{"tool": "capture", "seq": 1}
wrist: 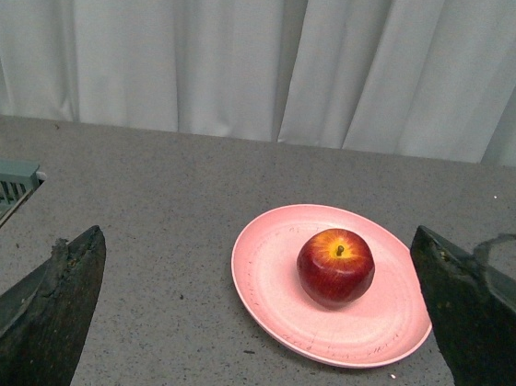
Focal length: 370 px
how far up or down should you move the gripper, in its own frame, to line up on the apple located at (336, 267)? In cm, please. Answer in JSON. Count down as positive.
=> {"down_cm": 20.5}
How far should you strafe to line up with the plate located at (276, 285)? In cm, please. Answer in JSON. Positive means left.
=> {"left_cm": -5.6}
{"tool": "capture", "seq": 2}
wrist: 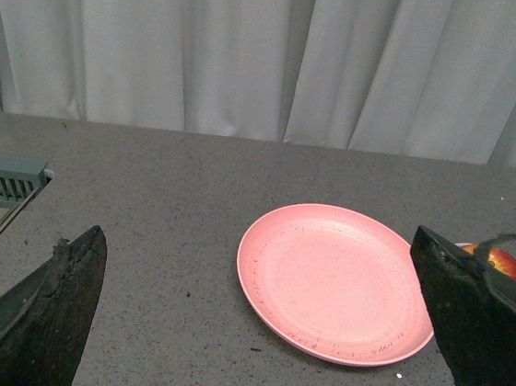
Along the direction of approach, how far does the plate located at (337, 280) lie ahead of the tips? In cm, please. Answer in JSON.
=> {"answer_cm": 23.8}
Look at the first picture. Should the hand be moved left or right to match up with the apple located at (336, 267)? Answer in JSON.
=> {"answer": "right"}
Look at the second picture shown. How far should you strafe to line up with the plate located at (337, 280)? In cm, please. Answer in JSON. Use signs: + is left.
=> {"left_cm": -13.1}
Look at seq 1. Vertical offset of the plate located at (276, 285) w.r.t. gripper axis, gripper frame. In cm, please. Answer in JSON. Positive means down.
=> {"down_cm": 26.4}
